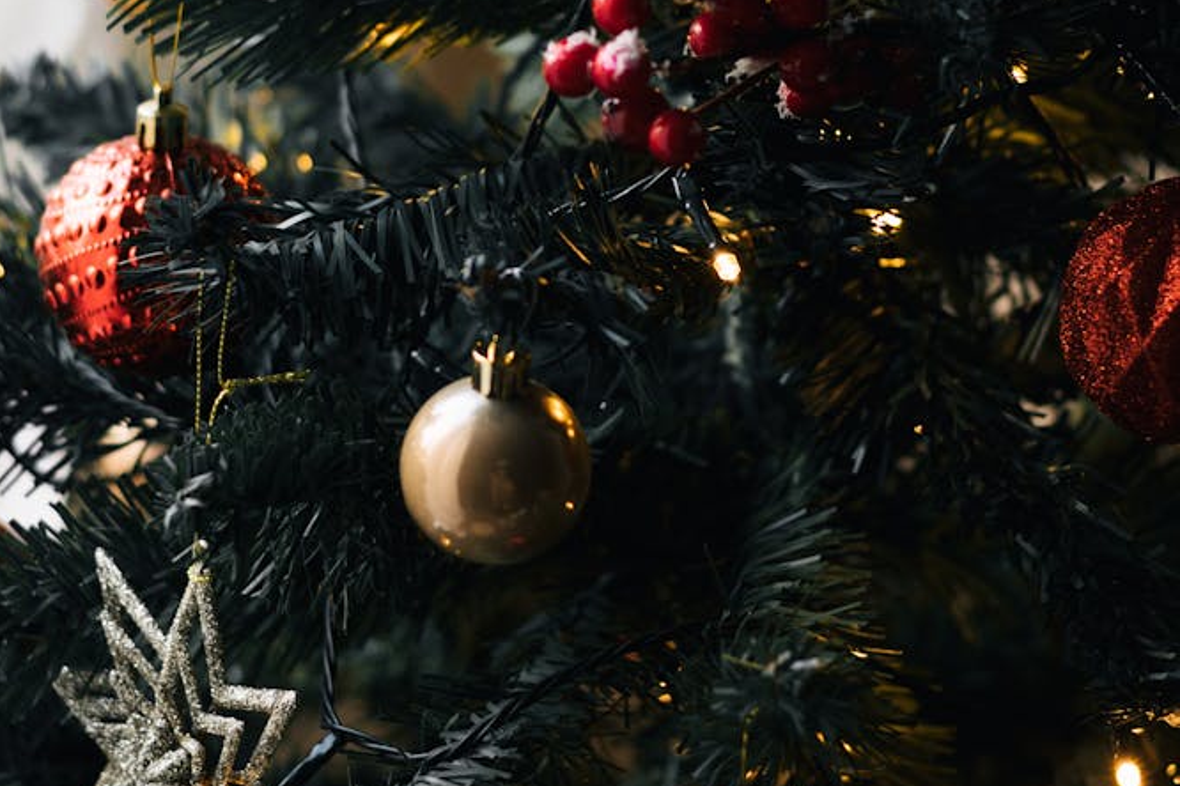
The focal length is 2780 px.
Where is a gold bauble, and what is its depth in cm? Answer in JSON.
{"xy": [495, 466], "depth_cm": 71.1}
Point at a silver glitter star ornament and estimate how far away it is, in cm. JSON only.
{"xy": [186, 767], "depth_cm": 74.1}
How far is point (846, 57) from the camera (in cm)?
71.7
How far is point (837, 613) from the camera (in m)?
0.716
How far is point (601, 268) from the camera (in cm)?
73.8
